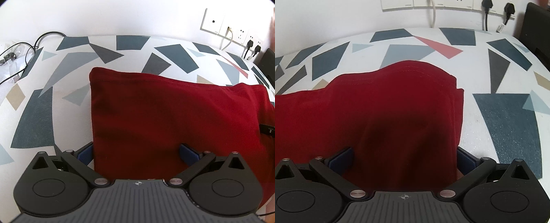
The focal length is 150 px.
shallower of the tablecloth at pixel (512, 117) and the spot at pixel (391, 60): tablecloth at pixel (512, 117)
the spot at pixel (361, 40) depth value (millimeters): 356
the spot at pixel (294, 171) distance from viewpoint (millimeters): 59
sensor-to-spot at pixel (477, 164) distance (millimeters): 90
farther target (the spot at pixel (518, 89), the spot at pixel (458, 43)): spot at pixel (458, 43)
